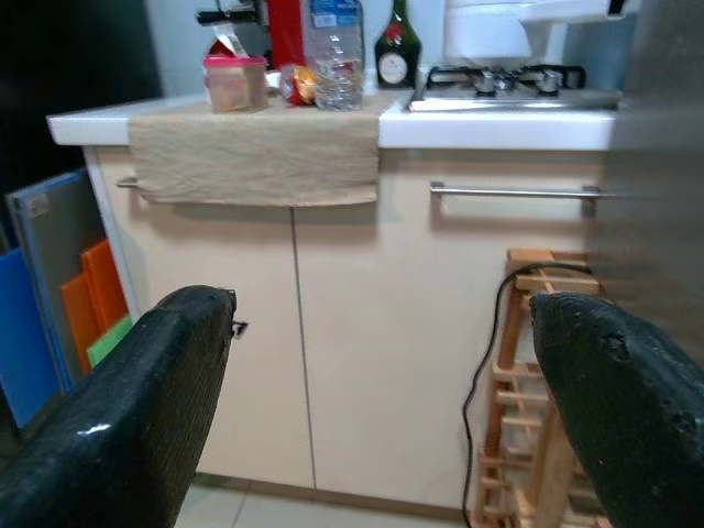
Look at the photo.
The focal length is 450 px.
Query: Now find how far the gas hob @ column 506, row 88 is from the beige cloth @ column 260, row 160. Use centimeters.
Result: ~33.7 cm
Query: Now find how far point column 619, row 298 is from the pink-lidded container @ column 233, row 84. Use centimeters.
Result: ~50.9 cm
Query: Now find how far point column 284, row 340 is from point column 455, row 380. Use centimeters.
Result: ~26.8 cm
Query: Now find how far point column 422, row 297 is from point column 18, row 212. Use centimeters.
Result: ~54.8 cm
Query: Now find how far point column 639, row 471 is from point column 265, row 190. Use centimeters.
Result: ~53.8 cm
Query: Which is closest to the camera between the gas hob @ column 506, row 88 and point column 619, row 298?
Result: point column 619, row 298
